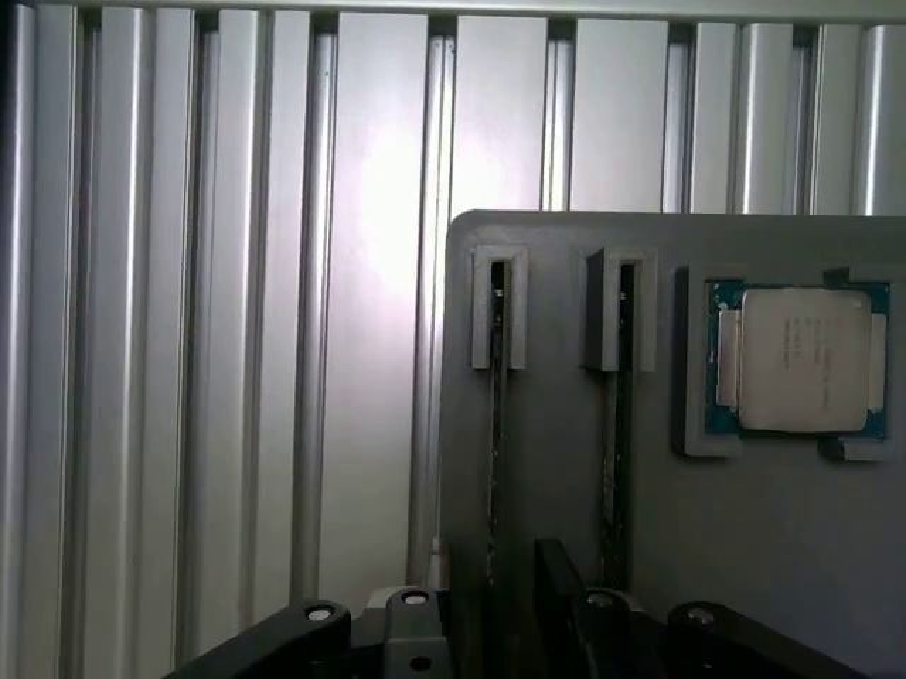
How wide is the square processor chip at pixel (800, 354) from the gripper's point of view? [millimeters] Answer in a sentence.
I'd put it at 51 mm.
How much distance separates the camera from the grey fixture block at pixel (565, 354)? [millimeters] Tell me briefly.
About 177 mm.
I need the actual distance from the grey fixture block at pixel (565, 354) to the square processor chip at pixel (800, 354), not the on-screen one. [millimeters] Tell me briefly.
Approximately 68 mm.
